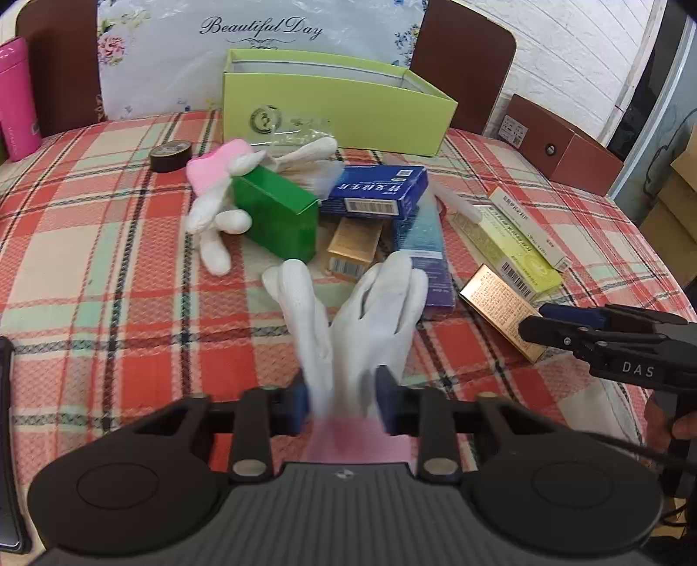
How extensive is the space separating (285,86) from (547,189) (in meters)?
0.459

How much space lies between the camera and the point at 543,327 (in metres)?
0.186

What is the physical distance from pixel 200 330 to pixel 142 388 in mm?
51

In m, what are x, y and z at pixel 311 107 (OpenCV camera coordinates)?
(-0.035, -0.203, 0.308)

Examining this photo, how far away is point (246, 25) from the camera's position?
12.48 inches

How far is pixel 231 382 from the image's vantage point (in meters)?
0.167

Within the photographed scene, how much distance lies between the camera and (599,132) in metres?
0.647

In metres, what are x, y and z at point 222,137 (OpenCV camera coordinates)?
(-0.134, -0.173, 0.310)

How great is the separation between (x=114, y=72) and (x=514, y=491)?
56.4 centimetres

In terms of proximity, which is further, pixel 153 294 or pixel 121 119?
pixel 121 119

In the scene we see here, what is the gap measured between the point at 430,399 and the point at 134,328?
177 millimetres

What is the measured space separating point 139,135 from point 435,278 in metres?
0.386

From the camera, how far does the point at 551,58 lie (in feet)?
1.492

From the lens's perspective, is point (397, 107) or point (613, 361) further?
point (397, 107)

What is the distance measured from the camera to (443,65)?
43.6 centimetres

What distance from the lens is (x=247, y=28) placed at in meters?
0.321

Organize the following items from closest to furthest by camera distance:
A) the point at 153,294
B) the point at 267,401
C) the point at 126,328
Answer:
1. the point at 267,401
2. the point at 126,328
3. the point at 153,294

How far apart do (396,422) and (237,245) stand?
186mm

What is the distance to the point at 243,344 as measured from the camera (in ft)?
0.605

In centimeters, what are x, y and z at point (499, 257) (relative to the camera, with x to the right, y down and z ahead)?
(14.6, -3.5, 28.0)

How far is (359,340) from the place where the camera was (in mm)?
169

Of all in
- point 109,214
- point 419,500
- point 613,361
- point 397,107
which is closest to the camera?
point 419,500

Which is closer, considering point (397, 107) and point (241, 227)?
point (241, 227)
